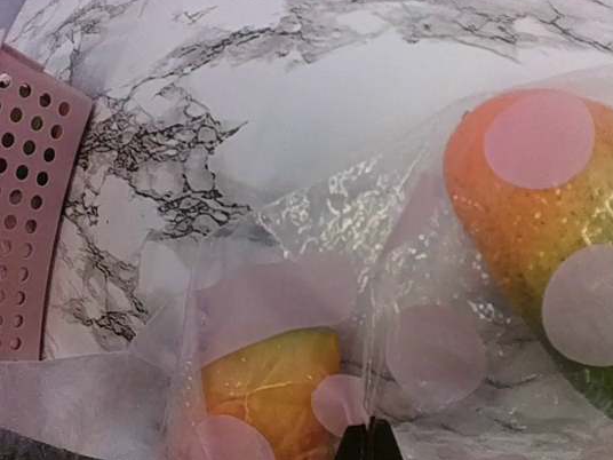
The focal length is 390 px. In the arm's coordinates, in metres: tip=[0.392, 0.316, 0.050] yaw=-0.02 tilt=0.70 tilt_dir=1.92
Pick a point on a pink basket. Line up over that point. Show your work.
Pink basket: pixel (44, 113)
Where the gripper would land: (392, 408)
Offset right in the image ≈ -0.195 m
Offset up in the image ≈ 0.140 m
Image right, in the arm's axes = (cos(yaw), sin(yaw)) = (cos(-0.02), sin(-0.02)) = (1.000, -0.020)
Image up, in the arm's axes = (-sin(yaw), cos(yaw)) = (0.020, 1.000)
Move = offset right × image right + offset up × image up = -0.195 × (1.000, -0.020) + 0.140 × (0.020, 1.000) = (-0.192, 0.144) m
New position = tip + move = (0.392, 0.316) + (-0.192, 0.144) = (0.200, 0.460) m
Length of the move = √((-0.192)² + 0.144²) = 0.240 m
Lined up to begin with (within 0.02 m)? 0.240 ≥ 0.02, so no
